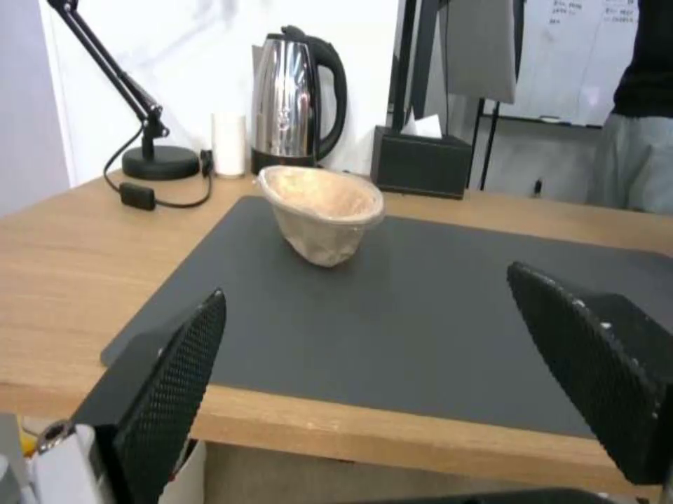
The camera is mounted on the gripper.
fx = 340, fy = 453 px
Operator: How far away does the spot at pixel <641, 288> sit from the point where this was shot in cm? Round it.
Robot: 48 centimeters
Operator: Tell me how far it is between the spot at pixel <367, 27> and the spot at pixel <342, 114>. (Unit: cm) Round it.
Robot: 16 centimeters
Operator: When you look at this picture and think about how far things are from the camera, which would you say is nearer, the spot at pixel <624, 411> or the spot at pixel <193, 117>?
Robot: the spot at pixel <624, 411>
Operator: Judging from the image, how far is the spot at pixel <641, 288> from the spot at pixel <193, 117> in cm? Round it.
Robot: 91 centimeters
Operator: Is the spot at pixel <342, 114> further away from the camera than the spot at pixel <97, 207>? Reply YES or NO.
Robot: YES
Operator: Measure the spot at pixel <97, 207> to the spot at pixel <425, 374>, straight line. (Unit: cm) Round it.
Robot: 49 centimeters
